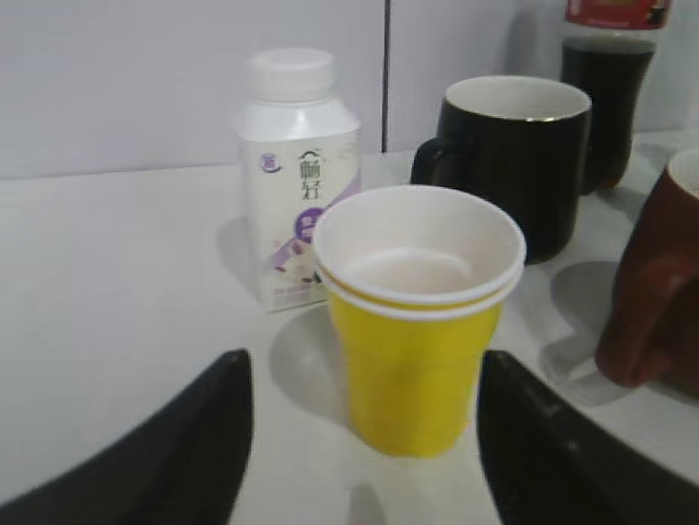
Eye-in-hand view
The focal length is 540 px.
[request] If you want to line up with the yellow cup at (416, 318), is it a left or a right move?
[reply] Right.
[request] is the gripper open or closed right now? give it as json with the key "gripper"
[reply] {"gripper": "open"}
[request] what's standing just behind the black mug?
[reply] a bottle of dark drink with a red label
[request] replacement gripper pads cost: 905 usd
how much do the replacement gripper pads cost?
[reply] they cost 905 usd.
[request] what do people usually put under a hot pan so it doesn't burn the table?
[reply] a trivet or heat mat
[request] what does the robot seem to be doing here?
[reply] reaching for the yellow paper cups
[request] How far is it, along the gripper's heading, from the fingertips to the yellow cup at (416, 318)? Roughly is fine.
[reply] 4cm ahead.
